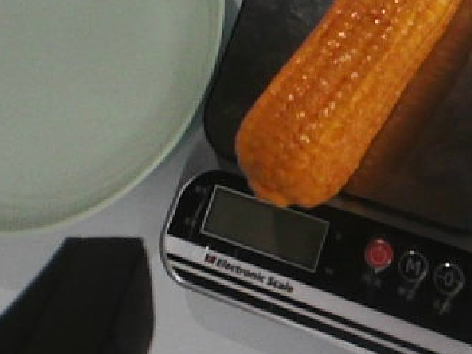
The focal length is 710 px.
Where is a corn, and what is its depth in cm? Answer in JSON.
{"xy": [309, 129], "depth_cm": 25.6}
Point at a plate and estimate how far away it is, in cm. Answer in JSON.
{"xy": [42, 45], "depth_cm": 37.4}
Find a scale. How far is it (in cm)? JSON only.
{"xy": [396, 269], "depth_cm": 28.8}
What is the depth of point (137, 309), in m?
0.10
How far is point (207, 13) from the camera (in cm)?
35.3
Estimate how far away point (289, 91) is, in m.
0.26
